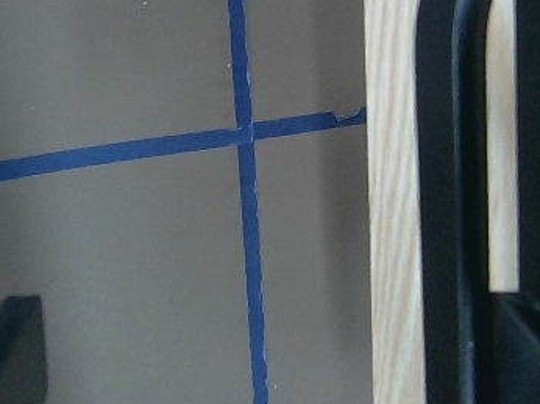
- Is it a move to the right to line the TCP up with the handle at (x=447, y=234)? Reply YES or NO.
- YES
